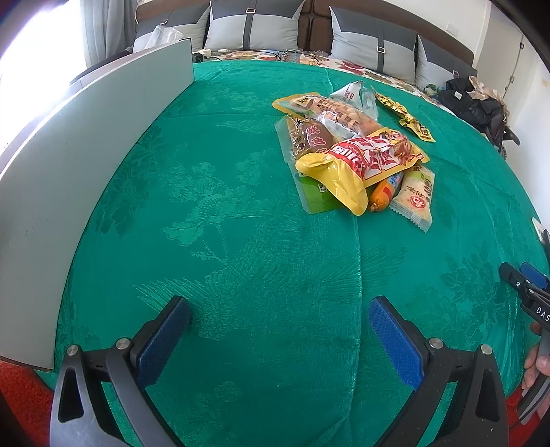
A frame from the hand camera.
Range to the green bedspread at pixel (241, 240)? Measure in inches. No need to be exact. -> Approx. 5 inches
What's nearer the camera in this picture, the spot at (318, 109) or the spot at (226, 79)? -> The spot at (318, 109)
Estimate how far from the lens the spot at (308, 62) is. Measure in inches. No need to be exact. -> Approx. 28 inches
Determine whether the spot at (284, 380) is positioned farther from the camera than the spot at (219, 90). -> No
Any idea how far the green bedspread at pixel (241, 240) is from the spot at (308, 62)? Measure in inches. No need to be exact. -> Approx. 38 inches
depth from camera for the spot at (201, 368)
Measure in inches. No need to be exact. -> Approx. 4 inches
